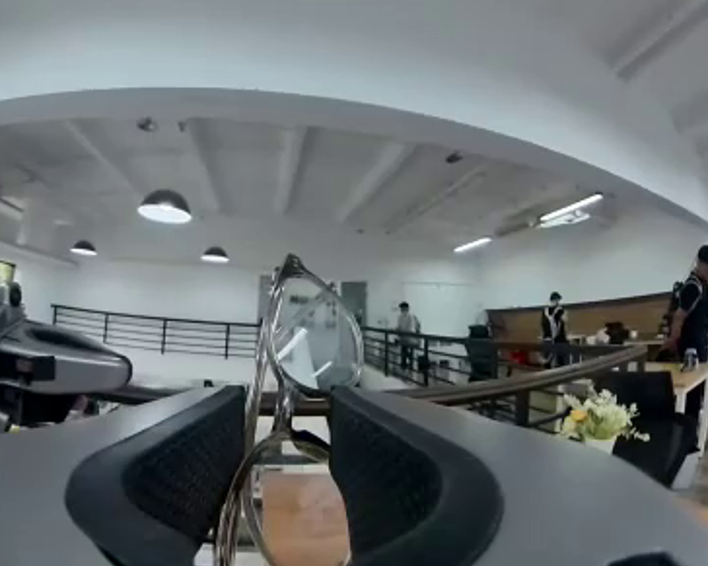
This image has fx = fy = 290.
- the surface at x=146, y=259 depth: 564.8cm
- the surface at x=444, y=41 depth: 133.4cm
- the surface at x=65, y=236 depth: 476.8cm
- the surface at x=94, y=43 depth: 75.3cm
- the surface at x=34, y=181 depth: 293.7cm
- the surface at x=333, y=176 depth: 473.5cm
